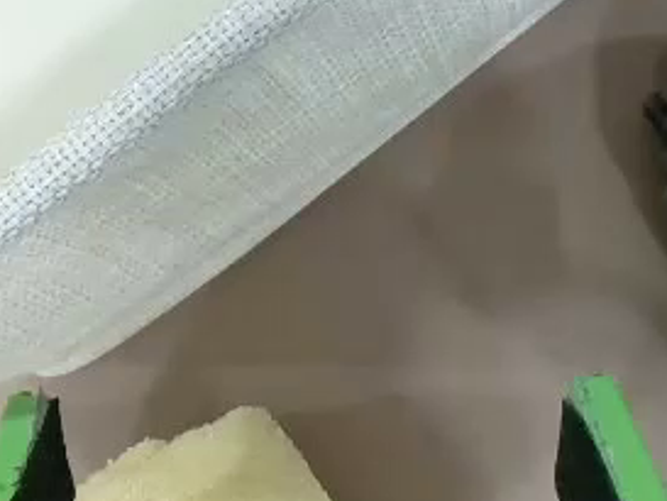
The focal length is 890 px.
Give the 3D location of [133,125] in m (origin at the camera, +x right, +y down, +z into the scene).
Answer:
(-0.026, -0.016, 0.110)

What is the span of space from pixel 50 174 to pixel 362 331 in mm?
142

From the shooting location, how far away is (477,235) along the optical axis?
239mm

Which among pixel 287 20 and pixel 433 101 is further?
pixel 433 101

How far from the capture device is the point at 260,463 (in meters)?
0.20

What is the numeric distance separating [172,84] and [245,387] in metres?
0.15

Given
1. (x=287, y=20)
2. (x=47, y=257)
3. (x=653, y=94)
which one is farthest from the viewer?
(x=653, y=94)

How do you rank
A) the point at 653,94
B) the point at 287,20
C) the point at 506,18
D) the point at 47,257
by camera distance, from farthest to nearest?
the point at 653,94 → the point at 506,18 → the point at 47,257 → the point at 287,20

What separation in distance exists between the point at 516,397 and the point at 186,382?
0.09 metres

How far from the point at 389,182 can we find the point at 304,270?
1.32 inches

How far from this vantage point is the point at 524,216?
0.24m

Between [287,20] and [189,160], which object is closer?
[287,20]

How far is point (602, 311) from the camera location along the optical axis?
0.24 meters

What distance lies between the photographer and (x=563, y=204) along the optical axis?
0.778 feet

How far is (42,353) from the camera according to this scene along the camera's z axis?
0.627ft

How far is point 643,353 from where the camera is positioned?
0.771 feet

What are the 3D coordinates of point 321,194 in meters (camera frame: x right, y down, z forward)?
(-0.003, -0.015, 0.240)

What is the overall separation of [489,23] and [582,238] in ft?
0.27

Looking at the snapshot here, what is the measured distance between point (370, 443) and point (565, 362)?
5.8 centimetres

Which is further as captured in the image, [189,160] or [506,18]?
[506,18]

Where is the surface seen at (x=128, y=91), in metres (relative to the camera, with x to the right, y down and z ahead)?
(-0.026, -0.020, 0.111)

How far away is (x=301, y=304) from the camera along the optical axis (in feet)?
0.80

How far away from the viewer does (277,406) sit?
9.59 inches
